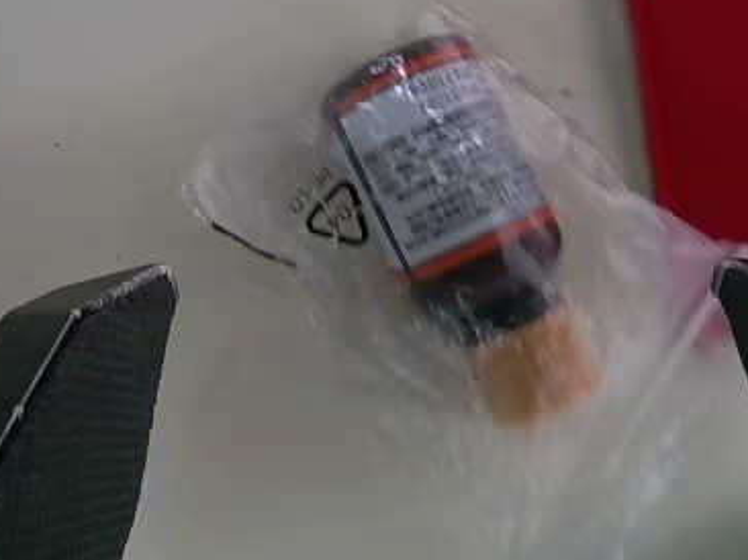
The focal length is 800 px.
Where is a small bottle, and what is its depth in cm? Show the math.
Location: (464, 217)
Opposite edges: (390, 53), (548, 414)
Apparent span = √((548 - 390)² + (414 - 53)²) = 394 px
True span ≈ 6.7 cm
Distance = focal length · true span / apparent span = 800 · 6.7 / 394 = 13.6 cm
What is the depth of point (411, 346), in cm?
14.0
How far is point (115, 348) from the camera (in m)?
0.083
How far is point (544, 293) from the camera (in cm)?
13.1
